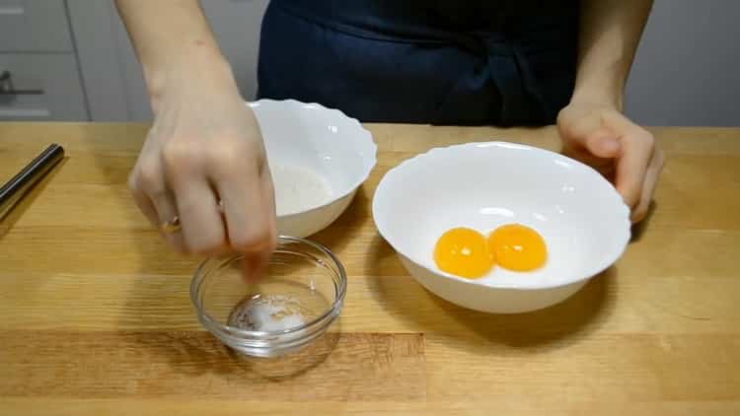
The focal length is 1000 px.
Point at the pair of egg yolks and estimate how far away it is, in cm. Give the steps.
Pixel: (489, 250)
Edges: (434, 253), (546, 247)
Size in the image = sqrt((546 - 434)^2 + (253 - 247)^2) = 112 px
True size ≈ 7.5 cm
Depth = focal length * true size / size in the image = 1000 * 7.5 / 112 = 67.0 cm
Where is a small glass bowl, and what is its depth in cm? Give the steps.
Pixel: (275, 291)
Edges: (196, 312), (346, 283)
Size in the image = sqrt((346 - 196)^2 + (312 - 283)^2) = 153 px
True size ≈ 9.8 cm
Depth = focal length * true size / size in the image = 1000 * 9.8 / 153 = 64.1 cm
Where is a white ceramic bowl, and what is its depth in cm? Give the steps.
Pixel: (495, 203)
Edges: (373, 203), (628, 235)
Size in the image = sqrt((628 - 373)^2 + (235 - 203)^2) = 257 px
True size ≈ 17.8 cm
Depth = focal length * true size / size in the image = 1000 * 17.8 / 257 = 69.3 cm
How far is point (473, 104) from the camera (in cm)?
87.3
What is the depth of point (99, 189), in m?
0.749
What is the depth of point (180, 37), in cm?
62.9
